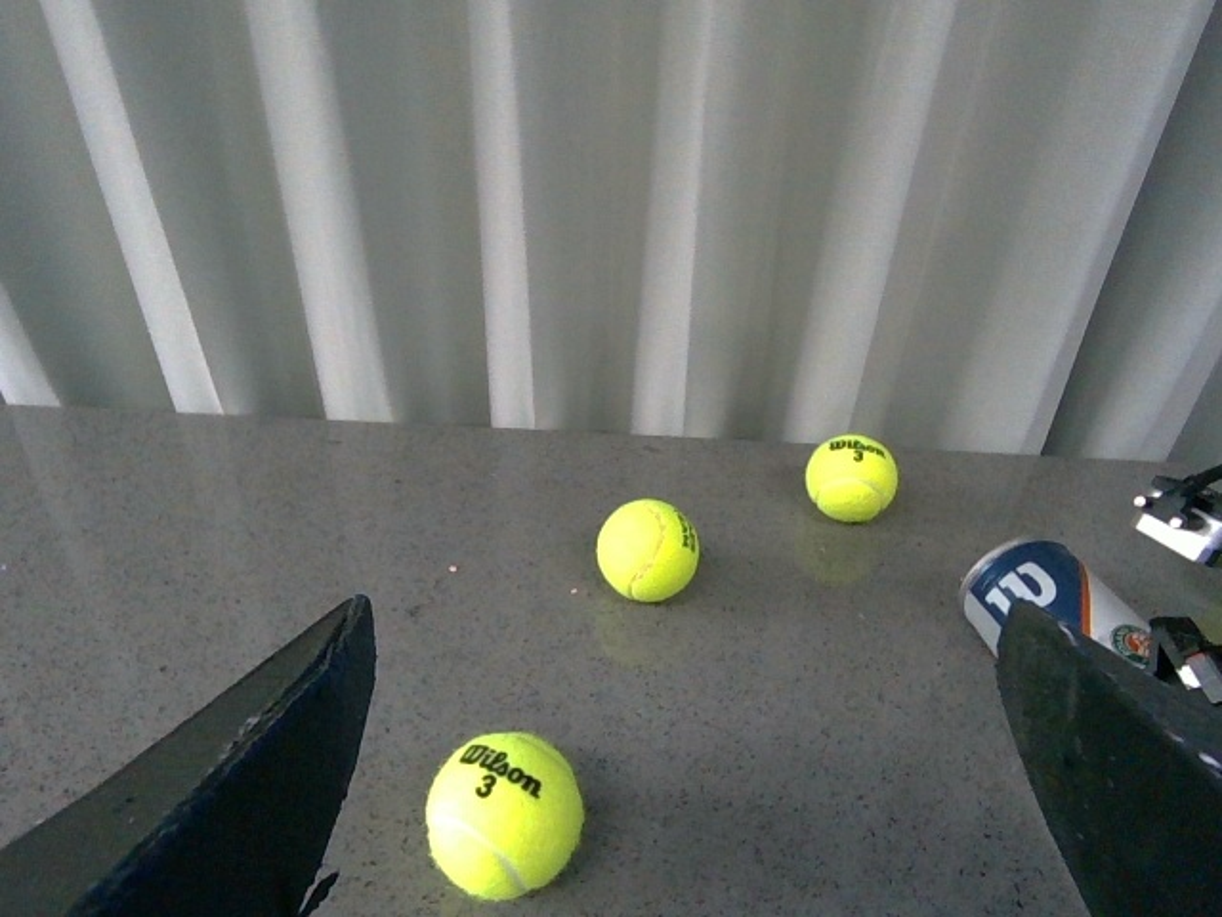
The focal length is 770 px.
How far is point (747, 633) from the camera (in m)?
0.49
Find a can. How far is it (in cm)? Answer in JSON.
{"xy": [1037, 572], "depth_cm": 42.0}
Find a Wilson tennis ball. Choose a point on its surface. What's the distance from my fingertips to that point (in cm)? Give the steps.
Where the fingertips would meet: pixel (677, 630), depth ≈ 10.2 cm
Wilson tennis ball: pixel (850, 469), depth ≈ 57.5 cm
Forward = object depth − fingertip depth = 57.5 − 10.2 = 47.3 cm
Right of the fingertips ≈ 17.3 cm
Down from the fingertips ≈ -2.2 cm
Straight-line distance = √(forward² + right² + down²) = √(47.3² + 17.3² + (-2.2)²) = 50.4 cm
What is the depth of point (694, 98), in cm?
55.3
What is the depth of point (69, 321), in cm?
68.7
